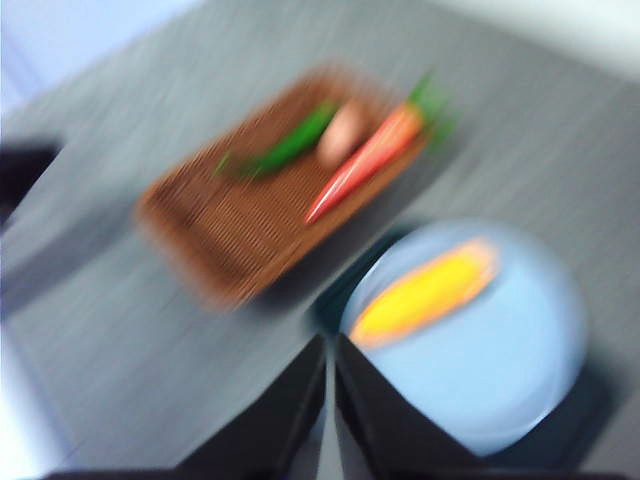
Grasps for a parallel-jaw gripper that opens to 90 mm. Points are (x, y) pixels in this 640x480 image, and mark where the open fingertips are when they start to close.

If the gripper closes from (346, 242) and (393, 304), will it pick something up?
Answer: No

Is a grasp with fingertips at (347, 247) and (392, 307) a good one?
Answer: No

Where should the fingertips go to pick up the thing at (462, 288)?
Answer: [[374, 260], [429, 328]]

